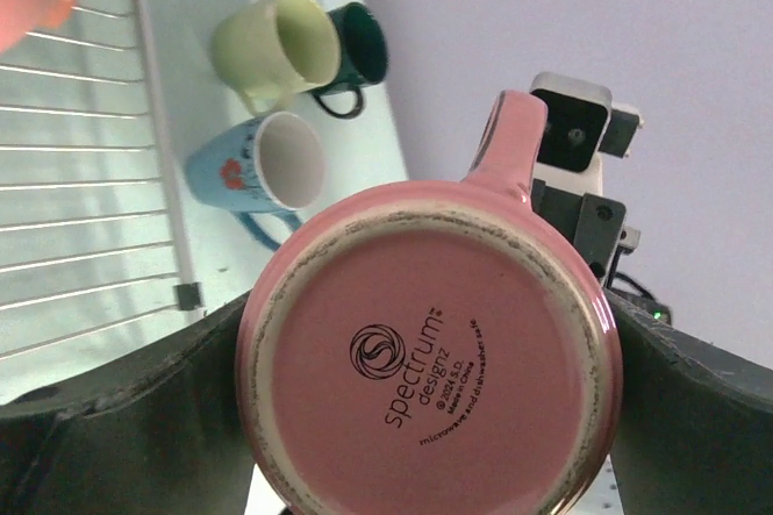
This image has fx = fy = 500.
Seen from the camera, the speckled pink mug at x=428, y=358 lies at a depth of 10.2 cm.
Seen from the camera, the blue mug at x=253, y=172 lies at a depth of 38.2 cm.
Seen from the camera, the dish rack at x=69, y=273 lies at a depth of 35.1 cm.
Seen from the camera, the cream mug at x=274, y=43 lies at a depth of 43.0 cm.
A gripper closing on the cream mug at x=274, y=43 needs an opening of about 11.8 cm.
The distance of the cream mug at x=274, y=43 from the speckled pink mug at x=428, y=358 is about 40.6 cm.
